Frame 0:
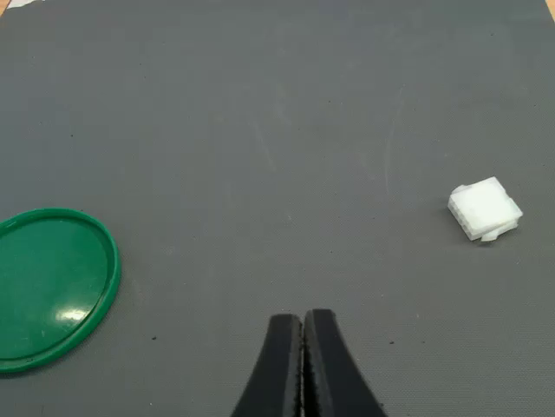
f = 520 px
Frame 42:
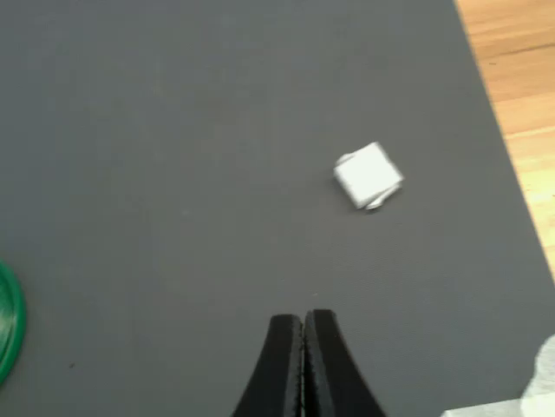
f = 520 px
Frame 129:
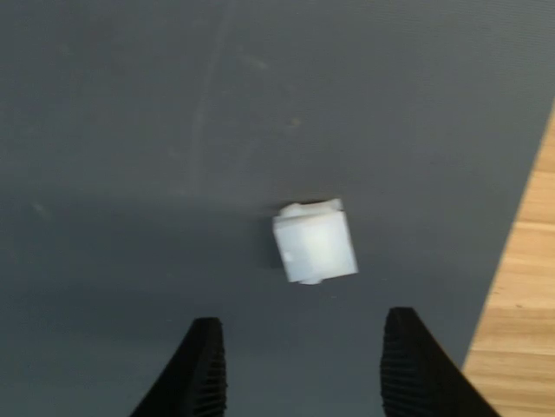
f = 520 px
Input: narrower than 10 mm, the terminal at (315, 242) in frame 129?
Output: No.
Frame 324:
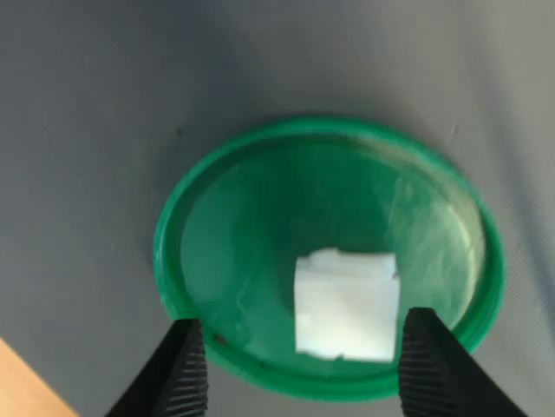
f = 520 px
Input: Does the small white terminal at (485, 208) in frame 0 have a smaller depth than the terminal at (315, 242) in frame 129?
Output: No.
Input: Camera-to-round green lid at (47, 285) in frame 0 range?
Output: 258 mm.
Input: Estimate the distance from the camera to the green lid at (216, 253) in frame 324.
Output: 144 mm.
